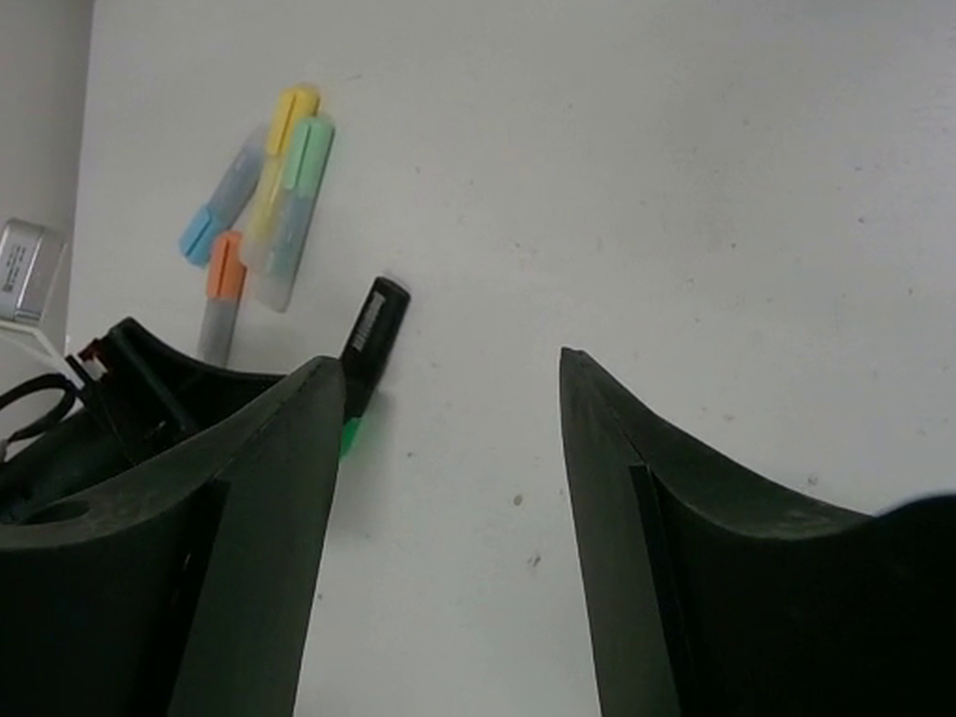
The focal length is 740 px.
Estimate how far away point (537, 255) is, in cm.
33.5
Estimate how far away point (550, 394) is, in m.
0.32
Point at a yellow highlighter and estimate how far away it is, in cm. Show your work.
Position in the image: (300, 100)
Opposite edges: (244, 264), (304, 85)
Span in the image = sqrt((304 - 244)^2 + (264 - 85)^2) = 189 px
True span ≈ 11.9 cm
Distance = focal length * true span / span in the image = 740 * 11.9 / 189 = 46.6 cm
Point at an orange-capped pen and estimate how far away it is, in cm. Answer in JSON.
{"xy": [225, 276], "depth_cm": 47.8}
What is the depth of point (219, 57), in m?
0.53
